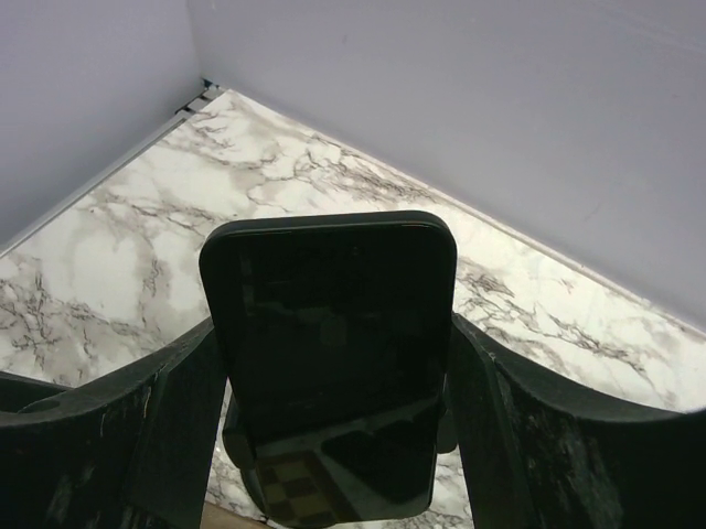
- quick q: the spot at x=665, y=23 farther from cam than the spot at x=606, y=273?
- no
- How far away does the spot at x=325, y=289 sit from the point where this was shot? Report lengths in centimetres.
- ~12.5 cm
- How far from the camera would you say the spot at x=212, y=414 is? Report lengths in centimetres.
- ~12.4 cm
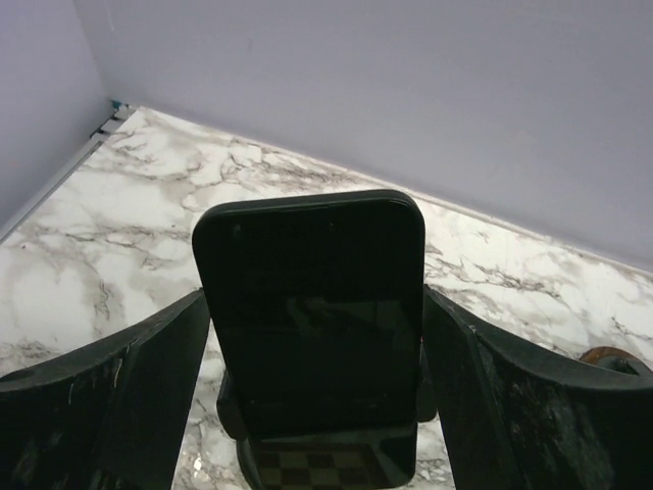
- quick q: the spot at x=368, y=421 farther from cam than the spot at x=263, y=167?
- no
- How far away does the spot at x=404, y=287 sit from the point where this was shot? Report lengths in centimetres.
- ~13.1 cm
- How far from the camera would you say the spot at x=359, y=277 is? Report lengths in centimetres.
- ~12.9 cm
